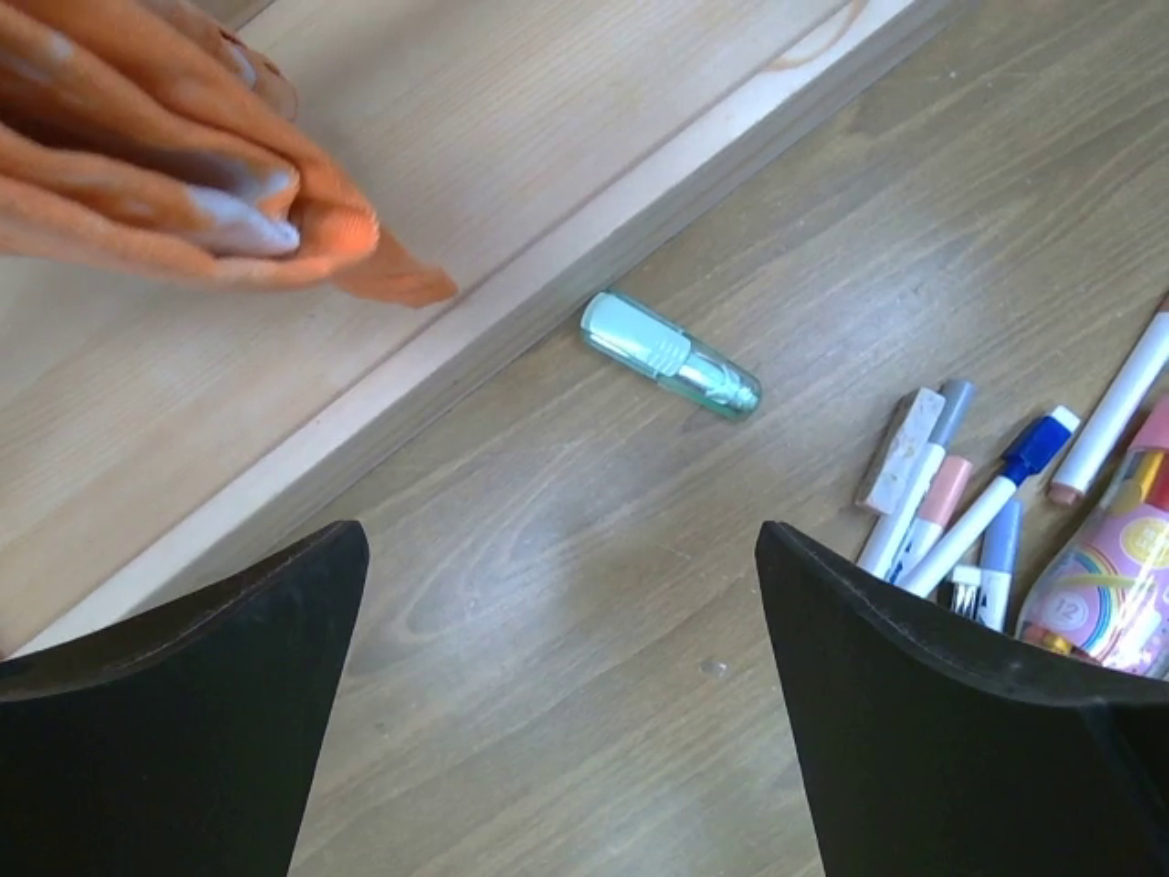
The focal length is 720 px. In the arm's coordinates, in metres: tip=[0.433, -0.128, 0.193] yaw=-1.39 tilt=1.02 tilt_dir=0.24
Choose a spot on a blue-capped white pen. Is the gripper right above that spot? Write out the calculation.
Blue-capped white pen: at (1036, 446)
Where the gripper would land: (614, 544)
Error right in the picture ≈ 0.176 m
Error up in the picture ≈ 0.038 m
Picture right, in the arm's axes = (cos(yaw), sin(yaw)) = (cos(-1.39), sin(-1.39)) = (0.180, -0.984)
Picture up, in the arm's axes = (-sin(yaw), cos(yaw)) = (0.984, 0.180)
Move = error right × picture right + error up × picture up = 0.176 × (0.180, -0.984) + 0.038 × (0.984, 0.180) = (0.069, -0.166) m
New position = tip + move = (0.433, -0.128) + (0.069, -0.166) = (0.502, -0.294) m
Distance to move = √(0.069² + (-0.166)²) = 0.180 m
Lined up (within 0.02 m)? 0.180 ≥ 0.02, so no
